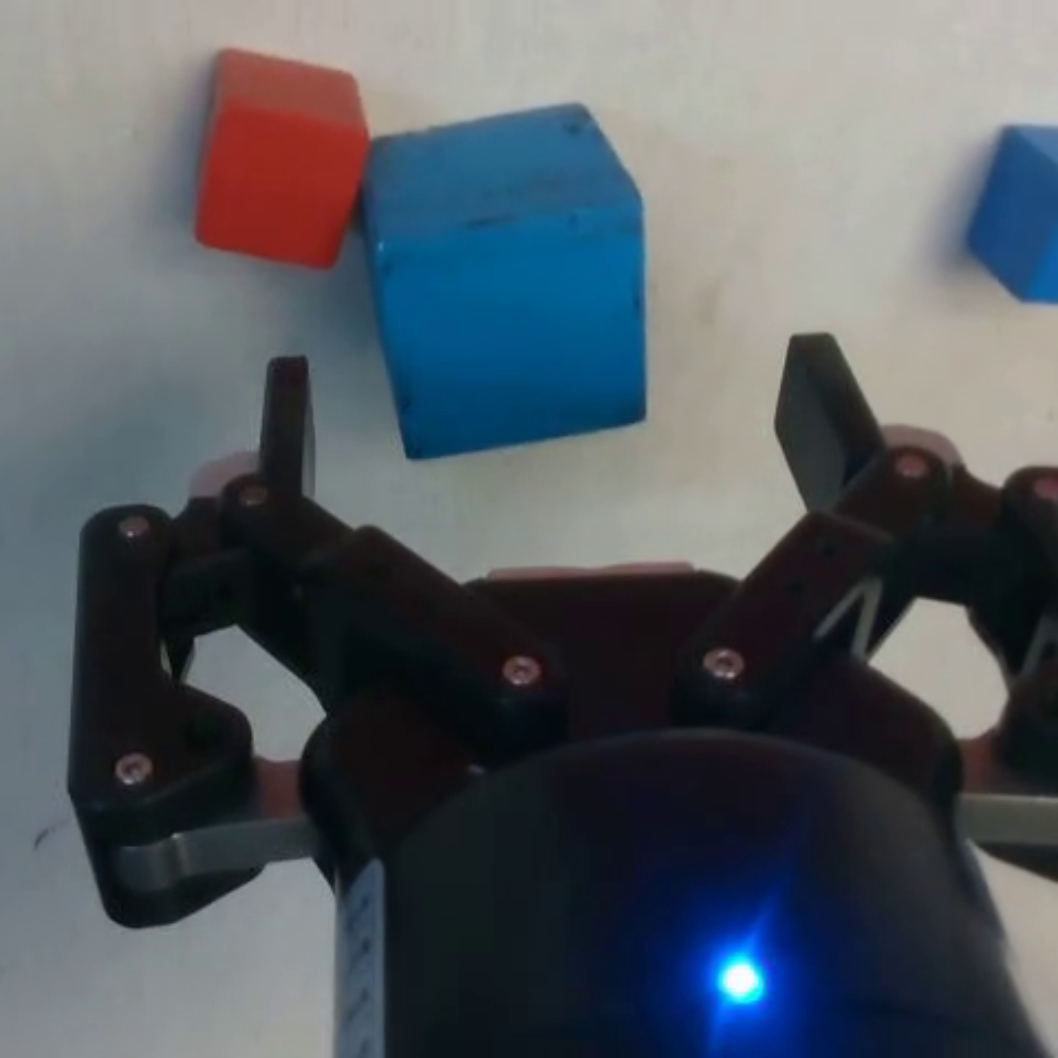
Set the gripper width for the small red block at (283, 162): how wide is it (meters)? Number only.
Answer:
0.030
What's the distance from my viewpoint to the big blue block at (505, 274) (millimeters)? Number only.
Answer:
250
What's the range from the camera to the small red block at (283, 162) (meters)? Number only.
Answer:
0.254
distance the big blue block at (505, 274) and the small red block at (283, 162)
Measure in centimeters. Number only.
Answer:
4.7
